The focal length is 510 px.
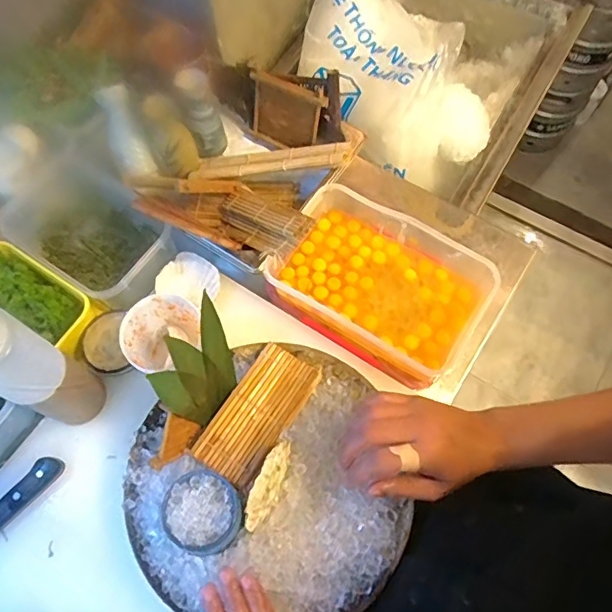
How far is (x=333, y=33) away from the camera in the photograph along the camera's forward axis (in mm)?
834

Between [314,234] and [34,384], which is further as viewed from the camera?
[314,234]

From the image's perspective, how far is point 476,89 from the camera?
109.1 centimetres

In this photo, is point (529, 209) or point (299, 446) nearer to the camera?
point (299, 446)

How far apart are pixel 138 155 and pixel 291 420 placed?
0.43 m

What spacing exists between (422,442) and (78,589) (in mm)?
386

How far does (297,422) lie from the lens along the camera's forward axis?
52.7cm

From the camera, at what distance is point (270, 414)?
0.53 m

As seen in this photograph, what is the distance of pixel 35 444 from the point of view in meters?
0.58

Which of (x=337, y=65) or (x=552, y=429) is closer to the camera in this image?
(x=552, y=429)

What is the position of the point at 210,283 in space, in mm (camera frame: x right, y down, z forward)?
(-121, -29, 655)

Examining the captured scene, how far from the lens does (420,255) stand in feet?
2.11

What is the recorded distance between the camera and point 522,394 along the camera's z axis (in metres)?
1.38

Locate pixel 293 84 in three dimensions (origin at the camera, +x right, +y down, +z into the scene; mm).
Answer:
(-17, -289, 667)

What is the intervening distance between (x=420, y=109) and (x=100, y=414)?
0.61m

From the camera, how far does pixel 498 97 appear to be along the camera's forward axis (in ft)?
2.92

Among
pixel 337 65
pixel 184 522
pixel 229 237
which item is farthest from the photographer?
pixel 337 65

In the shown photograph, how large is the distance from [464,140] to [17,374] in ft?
2.34

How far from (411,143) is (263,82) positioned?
26.1 centimetres

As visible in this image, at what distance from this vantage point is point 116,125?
687 millimetres

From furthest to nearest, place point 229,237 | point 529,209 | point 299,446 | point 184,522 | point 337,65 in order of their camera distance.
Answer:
point 529,209 → point 337,65 → point 229,237 → point 299,446 → point 184,522

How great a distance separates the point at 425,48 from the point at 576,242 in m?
1.05

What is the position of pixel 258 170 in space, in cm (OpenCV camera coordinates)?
(-6.2, -17.9, 67.6)
